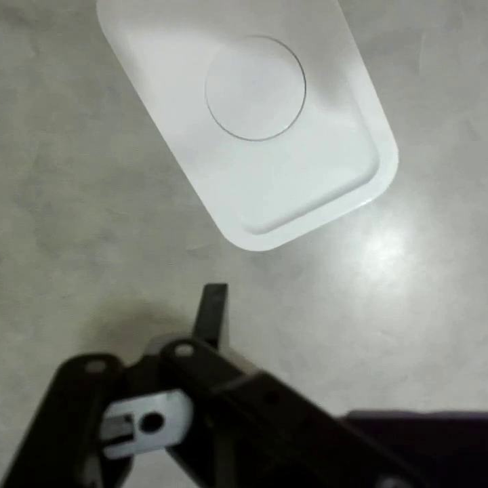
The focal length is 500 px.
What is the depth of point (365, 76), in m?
0.396
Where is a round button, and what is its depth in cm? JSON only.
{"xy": [254, 85], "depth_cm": 39.4}
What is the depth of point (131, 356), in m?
0.493
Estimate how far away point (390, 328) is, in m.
0.483
